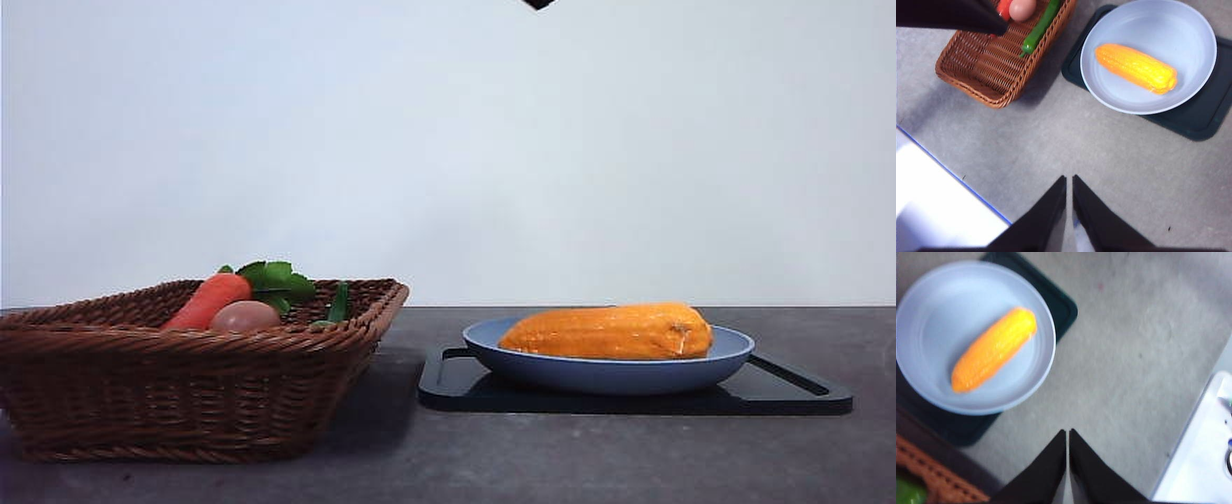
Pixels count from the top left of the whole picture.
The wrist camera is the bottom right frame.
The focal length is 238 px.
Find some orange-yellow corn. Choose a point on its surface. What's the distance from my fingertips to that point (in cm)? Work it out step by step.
Where the fingertips would meet: pixel (1070, 435), depth ≈ 12.3 cm
Orange-yellow corn: pixel (993, 348), depth ≈ 30.6 cm
Forward = object depth - fingertip depth = 30.6 - 12.3 = 18.3 cm
Right of the fingertips ≈ -9.6 cm
Down from the fingertips ≈ -6.7 cm
Distance = √(forward² + right² + down²) = √(18.3² + (-9.6)² + (-6.7)²) = 21.7 cm
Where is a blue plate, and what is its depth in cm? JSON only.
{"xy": [943, 304], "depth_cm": 33.8}
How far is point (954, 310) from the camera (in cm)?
34.1
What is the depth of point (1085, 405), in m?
0.363
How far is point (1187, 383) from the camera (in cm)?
41.5
